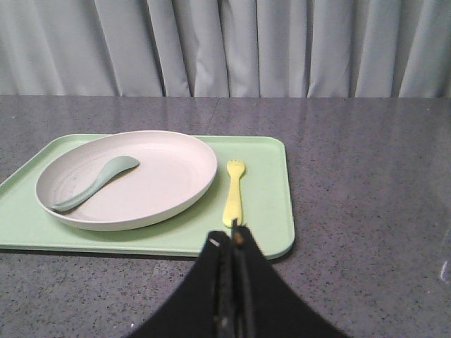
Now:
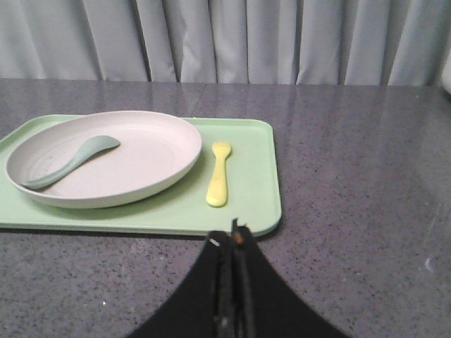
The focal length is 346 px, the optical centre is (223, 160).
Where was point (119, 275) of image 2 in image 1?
[144, 297]
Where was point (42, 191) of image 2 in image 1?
[69, 214]
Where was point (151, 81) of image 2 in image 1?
[165, 96]
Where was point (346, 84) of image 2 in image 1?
[357, 96]
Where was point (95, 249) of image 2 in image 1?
[121, 271]
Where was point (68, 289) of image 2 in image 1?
[99, 311]
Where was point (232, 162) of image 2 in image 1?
[247, 181]
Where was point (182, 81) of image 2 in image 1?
[196, 96]
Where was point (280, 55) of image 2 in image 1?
[291, 69]
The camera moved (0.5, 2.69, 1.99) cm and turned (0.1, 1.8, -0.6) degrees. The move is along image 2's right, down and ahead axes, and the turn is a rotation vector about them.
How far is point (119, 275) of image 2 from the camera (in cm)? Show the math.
In image 1: (144, 297)
Lens distortion: small
Without the rotation = (144, 297) rotated by (-0.1, -1.8, 0.6) degrees = (131, 298)
Disparity in y = 298 - 275 = 23 px
Pixels from centre = 298 - 160 = 138 px
Depth = (focal length * move down - pixels from centre * move ahead) / disparity = (346 * 2.69 - 138 * 1.99) / 23 = (930.74 - 274.62) / 23 = 656.12 / 23 = 28.5 cm
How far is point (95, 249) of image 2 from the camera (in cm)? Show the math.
In image 1: (121, 271)
Lens distortion: small
Without the rotation = (121, 271) rotated by (-0.1, -1.8, 0.6) degrees = (108, 272)
Disparity in y = 272 - 249 = 23 px
Pixels from centre = 272 - 160 = 112 px
Depth = (focal length * move down - pixels from centre * move ahead) / disparity = (346 * 2.69 - 112 * 1.99) / 23 = (930.74 - 222.88) / 23 = 707.86 / 23 = 30.8 cm
